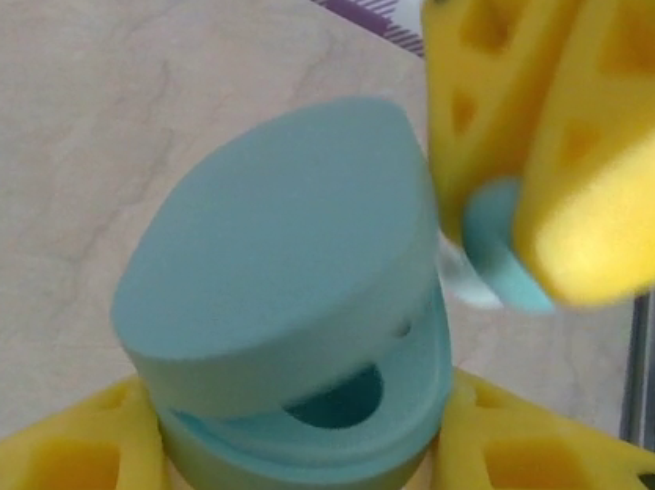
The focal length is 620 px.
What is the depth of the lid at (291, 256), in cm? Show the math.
True size ≈ 4.0 cm
Edge pixels: (122, 341), (431, 187)
Apparent size = √((431 − 122)² + (341 − 187)²) = 345 px
Depth = focal length × true size / apparent size = 620 × 4.0 / 345 = 7.2 cm
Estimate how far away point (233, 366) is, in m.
0.062
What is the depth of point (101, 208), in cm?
43.2
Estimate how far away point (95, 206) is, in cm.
43.2
